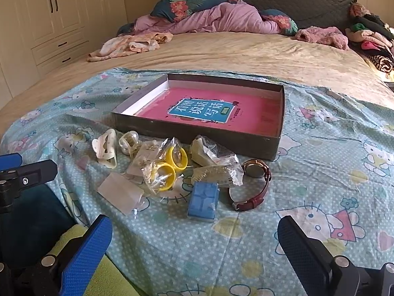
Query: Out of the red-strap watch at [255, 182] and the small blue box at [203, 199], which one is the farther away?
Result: red-strap watch
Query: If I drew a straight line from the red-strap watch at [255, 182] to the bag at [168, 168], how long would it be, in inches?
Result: 4.7
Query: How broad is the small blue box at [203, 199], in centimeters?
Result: 3.1
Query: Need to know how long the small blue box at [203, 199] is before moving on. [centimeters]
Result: 4.4
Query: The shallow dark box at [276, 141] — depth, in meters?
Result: 0.268
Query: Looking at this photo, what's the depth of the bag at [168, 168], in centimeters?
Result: 26.6
